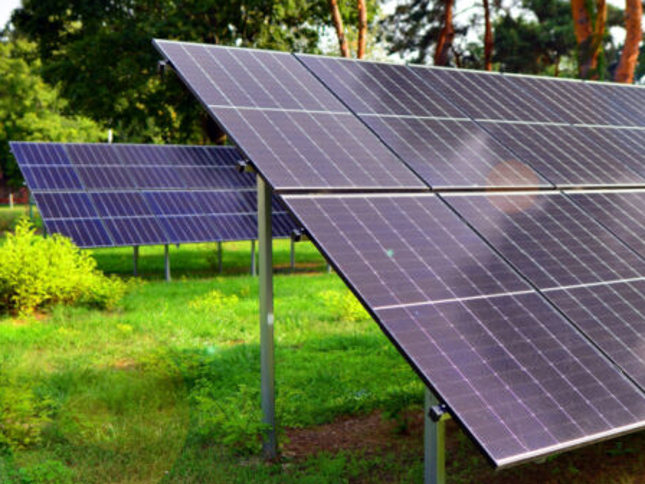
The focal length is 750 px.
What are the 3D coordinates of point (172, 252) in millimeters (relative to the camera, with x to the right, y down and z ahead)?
(-5059, 375, 25916)

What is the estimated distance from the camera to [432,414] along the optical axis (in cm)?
476

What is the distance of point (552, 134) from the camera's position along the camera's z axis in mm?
8781

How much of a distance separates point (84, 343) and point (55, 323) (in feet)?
6.48

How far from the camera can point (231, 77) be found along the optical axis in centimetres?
752

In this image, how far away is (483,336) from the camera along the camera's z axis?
518cm

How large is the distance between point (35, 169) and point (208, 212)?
459cm

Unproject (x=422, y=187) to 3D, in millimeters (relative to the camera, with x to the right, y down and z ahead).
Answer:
(916, -491, 6786)

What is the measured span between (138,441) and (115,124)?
978 inches

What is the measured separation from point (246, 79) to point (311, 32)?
24.0 meters

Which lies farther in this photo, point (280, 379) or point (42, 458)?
point (280, 379)

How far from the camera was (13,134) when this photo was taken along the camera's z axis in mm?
51484

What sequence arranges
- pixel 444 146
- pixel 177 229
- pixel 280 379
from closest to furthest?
pixel 444 146, pixel 280 379, pixel 177 229

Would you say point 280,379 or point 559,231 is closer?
point 559,231

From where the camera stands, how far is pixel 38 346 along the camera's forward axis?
11963mm

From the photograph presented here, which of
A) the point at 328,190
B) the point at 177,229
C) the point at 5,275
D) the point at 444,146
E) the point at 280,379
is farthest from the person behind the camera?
the point at 177,229

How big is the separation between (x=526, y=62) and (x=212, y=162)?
22.0m

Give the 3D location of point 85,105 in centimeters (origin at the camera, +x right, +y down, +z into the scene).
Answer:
(-878, -507, 2890)

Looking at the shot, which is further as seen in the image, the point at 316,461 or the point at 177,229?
the point at 177,229

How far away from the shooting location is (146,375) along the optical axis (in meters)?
9.97

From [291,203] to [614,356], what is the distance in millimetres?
2708

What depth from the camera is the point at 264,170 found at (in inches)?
241

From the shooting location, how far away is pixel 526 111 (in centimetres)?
924
